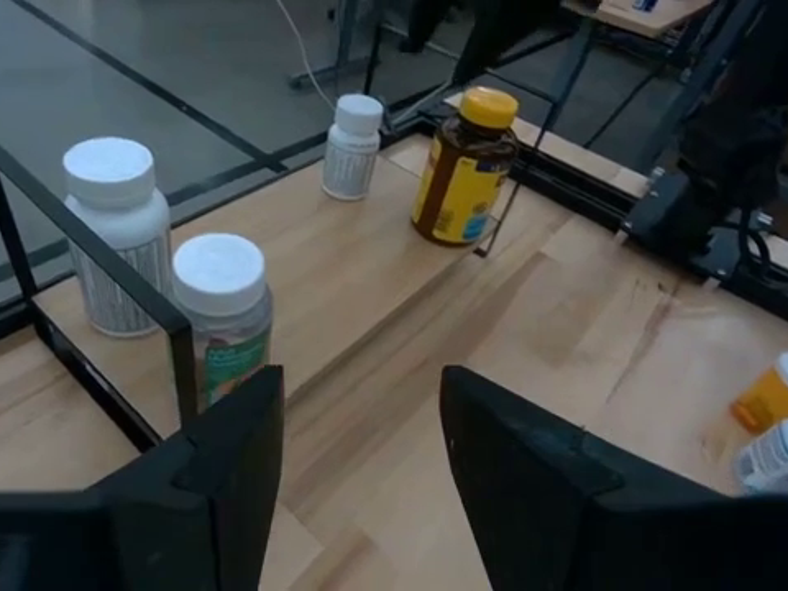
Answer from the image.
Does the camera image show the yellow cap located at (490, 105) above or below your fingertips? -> Above.
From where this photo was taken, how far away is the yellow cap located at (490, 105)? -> Roughly 43.0cm.
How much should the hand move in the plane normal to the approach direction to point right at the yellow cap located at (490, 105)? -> 12.6cm right; 5.8cm up.
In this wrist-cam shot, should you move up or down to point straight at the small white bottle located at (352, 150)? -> Up.
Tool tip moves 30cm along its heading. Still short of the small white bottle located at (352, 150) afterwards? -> Yes.
